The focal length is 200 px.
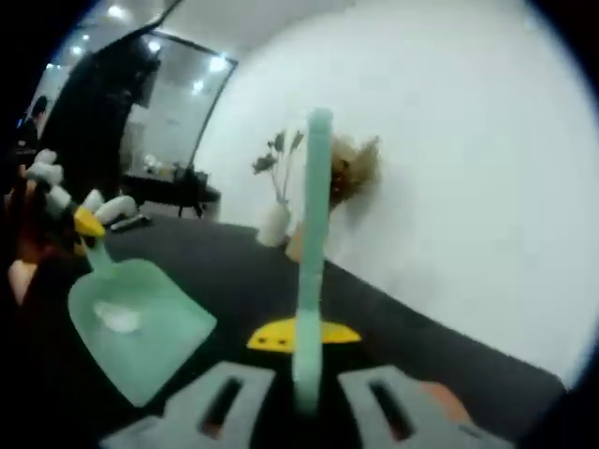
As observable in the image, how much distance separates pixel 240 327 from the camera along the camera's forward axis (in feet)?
0.655

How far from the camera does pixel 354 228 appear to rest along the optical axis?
0.548 meters

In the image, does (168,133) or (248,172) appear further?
(168,133)

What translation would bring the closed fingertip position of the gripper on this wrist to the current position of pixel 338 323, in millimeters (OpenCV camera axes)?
(36, 97, 147)

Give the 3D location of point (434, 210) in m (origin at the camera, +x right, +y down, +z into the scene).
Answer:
(0.305, -0.037, 0.400)

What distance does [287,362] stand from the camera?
0.067 m

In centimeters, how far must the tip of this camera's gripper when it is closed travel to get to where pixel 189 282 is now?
21.4

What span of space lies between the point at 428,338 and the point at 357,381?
0.344m

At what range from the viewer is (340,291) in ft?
1.291

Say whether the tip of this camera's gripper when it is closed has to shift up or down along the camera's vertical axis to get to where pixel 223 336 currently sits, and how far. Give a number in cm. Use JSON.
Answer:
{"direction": "down", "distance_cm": 6.6}

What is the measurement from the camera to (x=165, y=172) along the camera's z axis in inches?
42.37

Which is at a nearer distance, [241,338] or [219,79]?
[241,338]

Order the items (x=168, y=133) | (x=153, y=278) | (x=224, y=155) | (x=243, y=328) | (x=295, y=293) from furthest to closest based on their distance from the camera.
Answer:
(x=168, y=133) > (x=224, y=155) > (x=295, y=293) > (x=243, y=328) > (x=153, y=278)

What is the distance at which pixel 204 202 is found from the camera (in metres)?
1.143

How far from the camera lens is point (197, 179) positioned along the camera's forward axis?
1047 mm

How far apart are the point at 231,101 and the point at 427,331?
2008 mm

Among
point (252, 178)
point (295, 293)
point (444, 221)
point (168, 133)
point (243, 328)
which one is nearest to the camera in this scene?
point (243, 328)

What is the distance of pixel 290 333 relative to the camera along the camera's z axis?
0.090m

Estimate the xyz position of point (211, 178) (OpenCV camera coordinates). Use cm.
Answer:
(-74.8, -36.9, 137.7)

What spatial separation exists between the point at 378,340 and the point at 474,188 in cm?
39.5

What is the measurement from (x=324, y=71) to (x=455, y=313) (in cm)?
103.5

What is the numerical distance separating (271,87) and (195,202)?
2.860 feet

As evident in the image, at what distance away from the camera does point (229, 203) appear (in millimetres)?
1089

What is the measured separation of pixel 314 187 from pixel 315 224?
0.014 metres

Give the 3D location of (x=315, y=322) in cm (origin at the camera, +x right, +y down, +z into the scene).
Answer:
(0.4, 4.5, 8.2)

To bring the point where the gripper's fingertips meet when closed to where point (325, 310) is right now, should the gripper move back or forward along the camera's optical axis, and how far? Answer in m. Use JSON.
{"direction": "forward", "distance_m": 0.177}

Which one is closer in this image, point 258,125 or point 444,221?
point 444,221
